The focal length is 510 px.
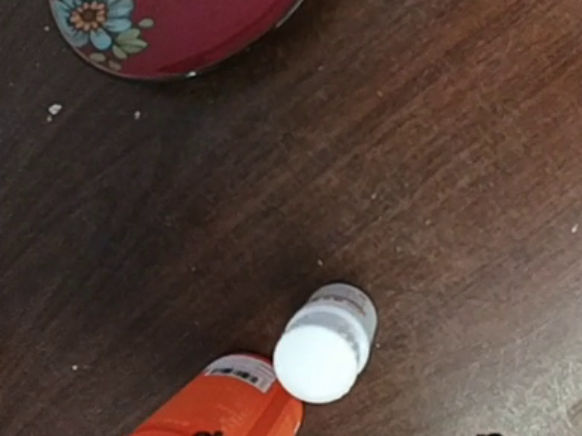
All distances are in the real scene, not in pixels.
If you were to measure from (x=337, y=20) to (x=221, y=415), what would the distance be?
0.170m

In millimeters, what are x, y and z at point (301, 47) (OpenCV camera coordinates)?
(4, -76, 218)

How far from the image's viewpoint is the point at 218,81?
22.9 cm

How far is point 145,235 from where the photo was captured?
0.800ft

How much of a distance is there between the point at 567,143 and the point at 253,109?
14.0cm

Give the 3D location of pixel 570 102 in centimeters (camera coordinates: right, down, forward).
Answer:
(12.0, -4.9, 19.1)

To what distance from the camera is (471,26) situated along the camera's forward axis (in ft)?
0.652

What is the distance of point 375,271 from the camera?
0.714 ft

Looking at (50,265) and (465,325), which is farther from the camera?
(50,265)

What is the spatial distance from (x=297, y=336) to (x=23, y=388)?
8.38 inches

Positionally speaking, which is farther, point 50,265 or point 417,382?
point 50,265

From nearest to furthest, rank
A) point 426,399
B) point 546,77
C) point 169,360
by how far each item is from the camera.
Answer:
point 546,77, point 426,399, point 169,360

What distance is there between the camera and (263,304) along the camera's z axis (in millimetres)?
231

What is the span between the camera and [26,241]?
0.265 m

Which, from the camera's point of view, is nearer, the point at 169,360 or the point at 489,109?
the point at 489,109

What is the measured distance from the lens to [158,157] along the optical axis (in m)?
0.239

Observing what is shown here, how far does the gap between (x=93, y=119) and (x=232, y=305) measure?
11.9 centimetres

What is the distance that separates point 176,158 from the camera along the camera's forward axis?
237 mm

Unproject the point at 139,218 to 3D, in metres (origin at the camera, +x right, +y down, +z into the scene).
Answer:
(-0.075, 0.001, 0.244)

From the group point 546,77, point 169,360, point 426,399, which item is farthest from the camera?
point 169,360

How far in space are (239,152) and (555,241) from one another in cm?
14.6

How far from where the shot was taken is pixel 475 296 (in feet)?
0.681

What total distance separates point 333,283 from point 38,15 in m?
0.222
